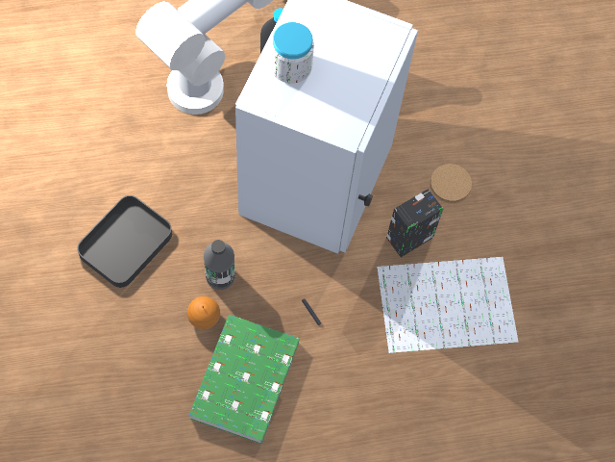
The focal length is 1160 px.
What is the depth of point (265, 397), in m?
2.506
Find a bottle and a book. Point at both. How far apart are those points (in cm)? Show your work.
Bottle: pixel (219, 265), depth ≈ 252.2 cm
Book: pixel (244, 379), depth ≈ 252.1 cm
Gap across the image ≈ 25.5 cm
Depth gap = 252.2 - 252.1 = 0.1 cm
Distance = sqrt(gap across the image^2 + depth gap^2) = sqrt(25.5^2 + 0.1^2) = 25.5 cm
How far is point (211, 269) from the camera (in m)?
2.534
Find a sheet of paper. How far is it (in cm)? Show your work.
Pixel: (446, 304)
Opposite edges: (384, 309), (509, 299)
Size in pixels = sqrt((509 - 384)^2 + (309 - 299)^2) = 125 px
Actual size ≈ 29.2 cm
Distance = focal length * actual size / size in pixels = 1160 * 29.2 / 125 = 271.0 cm
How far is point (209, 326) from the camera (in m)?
2.562
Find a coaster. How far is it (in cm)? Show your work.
Pixel: (451, 182)
Opposite edges: (430, 182), (471, 182)
Size in pixels = 471 - 430 = 41 px
Actual size ≈ 9.7 cm
Distance = focal length * actual size / size in pixels = 1160 * 9.7 / 41 = 274.4 cm
